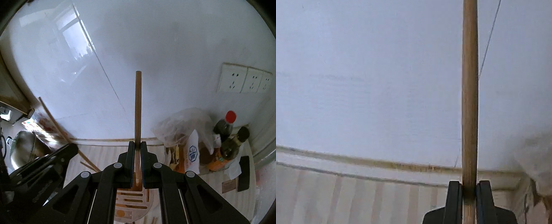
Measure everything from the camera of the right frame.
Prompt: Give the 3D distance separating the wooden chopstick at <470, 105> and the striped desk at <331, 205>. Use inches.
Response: Best guess: 15.1 inches.

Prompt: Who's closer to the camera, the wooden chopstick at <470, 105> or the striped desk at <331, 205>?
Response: Closer: the wooden chopstick

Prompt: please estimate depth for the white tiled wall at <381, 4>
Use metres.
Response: It's roughly 0.208 metres from the lens.

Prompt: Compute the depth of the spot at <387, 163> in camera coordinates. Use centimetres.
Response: 42.3 centimetres or so.

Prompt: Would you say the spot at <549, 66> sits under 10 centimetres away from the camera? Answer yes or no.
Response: No

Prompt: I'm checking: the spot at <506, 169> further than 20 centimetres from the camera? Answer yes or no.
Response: Yes

